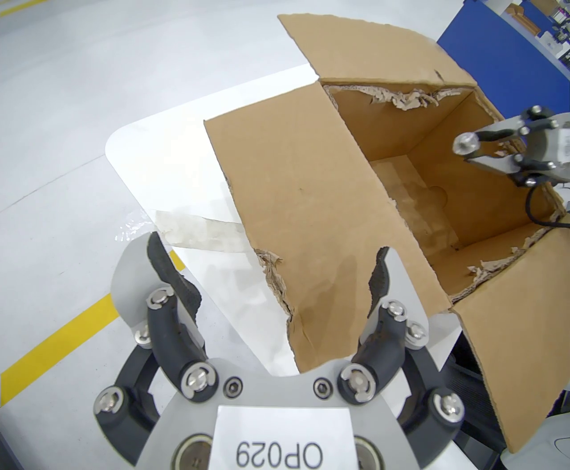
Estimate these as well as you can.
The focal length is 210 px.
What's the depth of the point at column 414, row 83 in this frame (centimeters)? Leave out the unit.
25.1
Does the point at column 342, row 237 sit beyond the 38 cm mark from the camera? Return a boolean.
False
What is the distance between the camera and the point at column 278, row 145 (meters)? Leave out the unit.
0.176
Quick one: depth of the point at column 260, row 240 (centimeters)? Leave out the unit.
15.6
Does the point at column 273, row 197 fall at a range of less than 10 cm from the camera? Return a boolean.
False
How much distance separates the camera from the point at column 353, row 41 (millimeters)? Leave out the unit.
243
